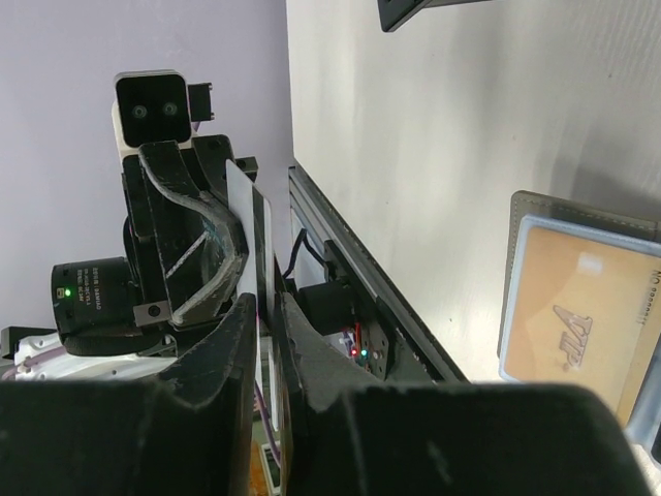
To reach the gold card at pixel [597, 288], the hand has to go right.
